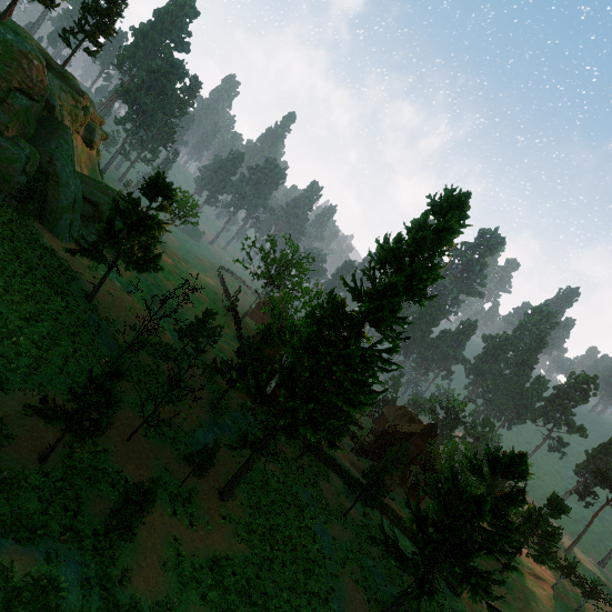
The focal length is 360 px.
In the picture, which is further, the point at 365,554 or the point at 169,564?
the point at 365,554

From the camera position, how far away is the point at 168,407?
87.5 feet

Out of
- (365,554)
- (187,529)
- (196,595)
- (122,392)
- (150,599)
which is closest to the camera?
(150,599)

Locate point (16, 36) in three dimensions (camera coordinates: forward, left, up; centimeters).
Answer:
(2596, 2181, 2030)

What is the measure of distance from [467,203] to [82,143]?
47.7 metres

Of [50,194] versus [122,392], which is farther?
[50,194]

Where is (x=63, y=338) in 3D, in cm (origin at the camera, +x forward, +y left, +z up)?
(2274, 1575, -209)

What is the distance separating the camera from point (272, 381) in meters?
35.2

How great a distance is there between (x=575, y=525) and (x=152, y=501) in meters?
103

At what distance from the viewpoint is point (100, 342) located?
1028 inches

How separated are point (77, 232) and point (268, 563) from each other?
33.0m

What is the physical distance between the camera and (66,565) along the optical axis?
13.2m

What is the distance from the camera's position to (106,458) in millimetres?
19548

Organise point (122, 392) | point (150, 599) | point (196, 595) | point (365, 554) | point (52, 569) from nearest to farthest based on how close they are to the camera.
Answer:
point (52, 569)
point (150, 599)
point (196, 595)
point (122, 392)
point (365, 554)

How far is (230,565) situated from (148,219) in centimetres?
2260

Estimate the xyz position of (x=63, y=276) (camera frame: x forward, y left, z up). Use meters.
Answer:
(26.76, 18.58, 2.31)

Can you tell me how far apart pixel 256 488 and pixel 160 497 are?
8.16 meters

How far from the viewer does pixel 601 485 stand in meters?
74.4

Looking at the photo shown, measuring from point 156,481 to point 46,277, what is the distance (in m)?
17.5

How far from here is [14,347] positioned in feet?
63.6

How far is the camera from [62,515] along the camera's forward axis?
50.0ft

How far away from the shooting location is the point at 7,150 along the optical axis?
87.9ft

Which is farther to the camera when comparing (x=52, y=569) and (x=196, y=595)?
(x=196, y=595)
